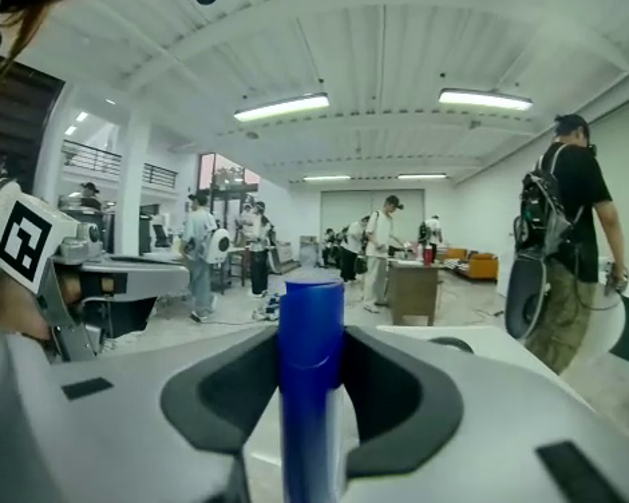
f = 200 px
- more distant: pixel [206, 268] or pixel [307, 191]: pixel [307, 191]
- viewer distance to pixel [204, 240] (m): 2.31
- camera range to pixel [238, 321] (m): 2.50
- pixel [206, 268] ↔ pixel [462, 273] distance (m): 5.83
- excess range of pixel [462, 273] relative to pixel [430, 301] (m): 2.60
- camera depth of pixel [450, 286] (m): 4.04
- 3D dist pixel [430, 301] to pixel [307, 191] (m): 4.53
